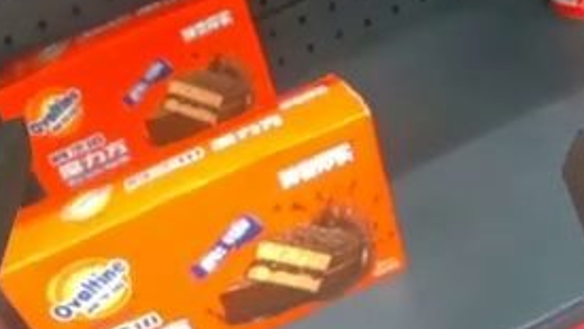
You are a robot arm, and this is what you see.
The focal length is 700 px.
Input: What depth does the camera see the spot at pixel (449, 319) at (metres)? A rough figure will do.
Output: 0.33 metres.
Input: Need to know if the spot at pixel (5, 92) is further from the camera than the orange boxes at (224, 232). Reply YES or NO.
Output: YES.
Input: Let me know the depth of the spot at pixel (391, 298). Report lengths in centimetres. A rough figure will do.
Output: 35 centimetres.
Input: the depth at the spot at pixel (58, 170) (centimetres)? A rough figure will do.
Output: 47 centimetres.
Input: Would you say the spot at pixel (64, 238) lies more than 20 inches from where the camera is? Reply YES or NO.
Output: NO.
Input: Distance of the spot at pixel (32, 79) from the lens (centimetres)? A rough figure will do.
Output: 43 centimetres.
